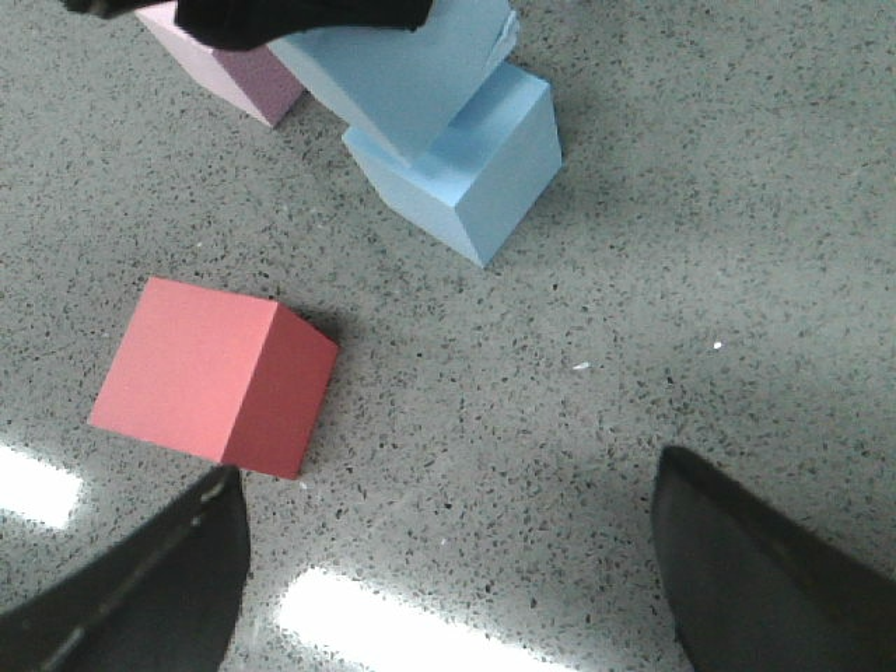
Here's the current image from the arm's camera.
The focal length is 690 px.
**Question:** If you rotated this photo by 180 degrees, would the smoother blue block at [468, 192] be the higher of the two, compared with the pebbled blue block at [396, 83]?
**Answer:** yes

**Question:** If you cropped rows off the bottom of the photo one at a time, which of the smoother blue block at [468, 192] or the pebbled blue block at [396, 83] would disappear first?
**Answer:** the smoother blue block

